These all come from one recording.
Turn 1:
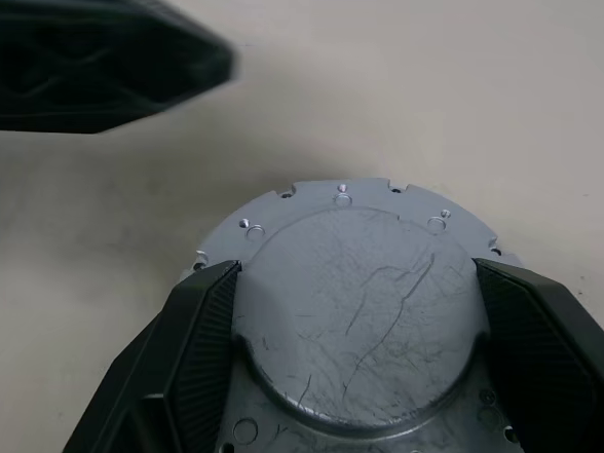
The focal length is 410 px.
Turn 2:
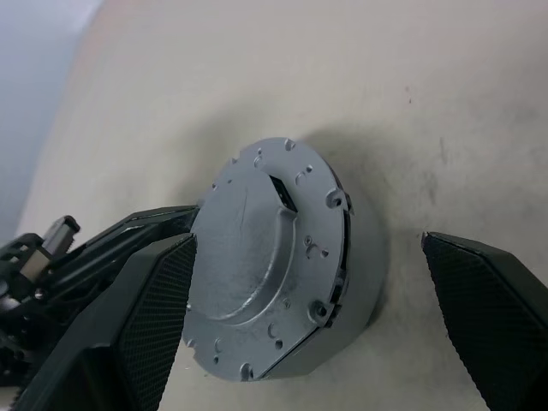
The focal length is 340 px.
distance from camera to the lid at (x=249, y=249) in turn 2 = 11.3 centimetres
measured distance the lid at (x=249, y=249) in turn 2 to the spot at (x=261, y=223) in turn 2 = 1.0 centimetres
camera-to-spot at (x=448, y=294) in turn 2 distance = 8.6 centimetres
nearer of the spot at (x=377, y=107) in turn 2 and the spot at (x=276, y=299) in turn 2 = The spot at (x=276, y=299) in turn 2
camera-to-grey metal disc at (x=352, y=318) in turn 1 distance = 8.7 centimetres
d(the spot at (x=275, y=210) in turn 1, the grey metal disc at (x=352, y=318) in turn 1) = 3.9 centimetres
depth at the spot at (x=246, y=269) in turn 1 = 9.7 centimetres
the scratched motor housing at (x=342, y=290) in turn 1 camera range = 9.1 centimetres
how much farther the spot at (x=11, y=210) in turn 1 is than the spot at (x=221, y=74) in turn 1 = 7.0 centimetres
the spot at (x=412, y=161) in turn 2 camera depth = 13.5 centimetres
